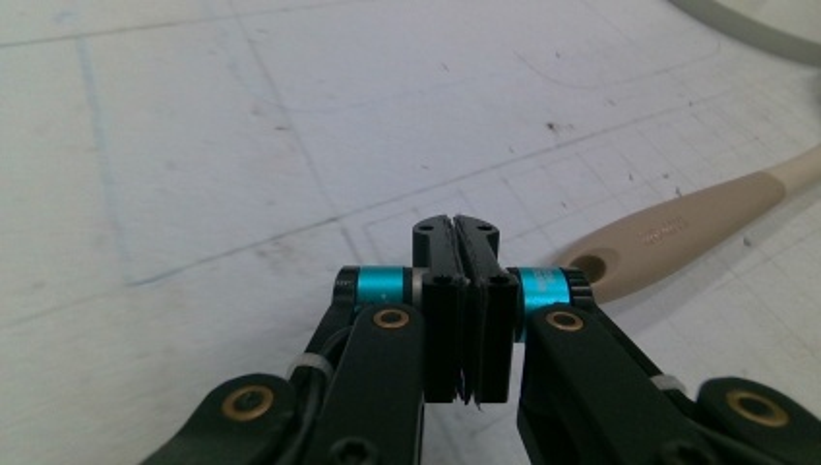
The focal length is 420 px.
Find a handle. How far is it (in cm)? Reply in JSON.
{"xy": [678, 233], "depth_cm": 14.7}
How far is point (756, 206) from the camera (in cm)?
16.4
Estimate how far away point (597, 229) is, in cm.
15.3
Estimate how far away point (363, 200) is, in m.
0.149
